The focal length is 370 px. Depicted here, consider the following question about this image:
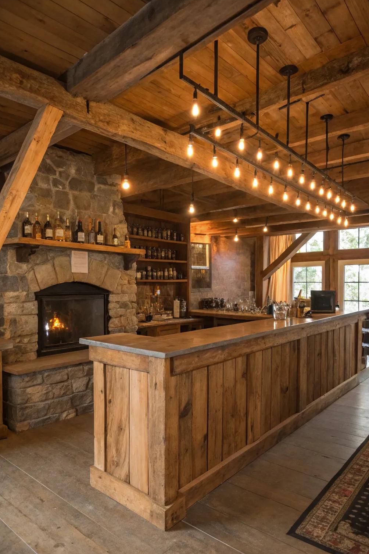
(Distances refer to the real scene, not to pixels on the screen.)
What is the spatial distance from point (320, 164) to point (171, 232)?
9.18 ft

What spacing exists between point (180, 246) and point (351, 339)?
10.5 ft

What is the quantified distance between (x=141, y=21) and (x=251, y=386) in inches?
99.5

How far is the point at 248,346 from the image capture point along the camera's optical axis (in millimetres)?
2884

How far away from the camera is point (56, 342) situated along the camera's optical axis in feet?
13.4

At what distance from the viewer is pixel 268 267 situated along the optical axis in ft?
29.1

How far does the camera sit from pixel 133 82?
2353mm

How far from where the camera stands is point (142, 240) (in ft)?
20.3

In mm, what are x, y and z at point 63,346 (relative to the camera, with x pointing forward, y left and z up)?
(4135, 1334, -768)

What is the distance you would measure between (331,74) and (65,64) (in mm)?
1823

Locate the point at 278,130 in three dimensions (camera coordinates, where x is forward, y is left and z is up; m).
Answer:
(3.87, -0.97, 1.52)

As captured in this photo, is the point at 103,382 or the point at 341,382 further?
the point at 341,382

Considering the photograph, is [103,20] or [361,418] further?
[361,418]

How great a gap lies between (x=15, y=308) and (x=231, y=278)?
5.87 metres

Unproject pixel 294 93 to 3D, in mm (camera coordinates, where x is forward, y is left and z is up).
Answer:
(2825, -835, 1388)

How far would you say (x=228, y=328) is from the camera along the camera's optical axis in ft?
10.3

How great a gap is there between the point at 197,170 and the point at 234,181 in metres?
0.58

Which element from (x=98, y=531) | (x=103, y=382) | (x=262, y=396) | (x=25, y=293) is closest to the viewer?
(x=98, y=531)

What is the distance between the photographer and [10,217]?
253 cm

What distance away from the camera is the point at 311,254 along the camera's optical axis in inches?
393

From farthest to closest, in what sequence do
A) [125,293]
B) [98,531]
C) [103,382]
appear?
1. [125,293]
2. [103,382]
3. [98,531]

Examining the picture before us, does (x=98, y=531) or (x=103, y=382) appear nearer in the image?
(x=98, y=531)

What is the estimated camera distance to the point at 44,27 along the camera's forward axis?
7.13ft
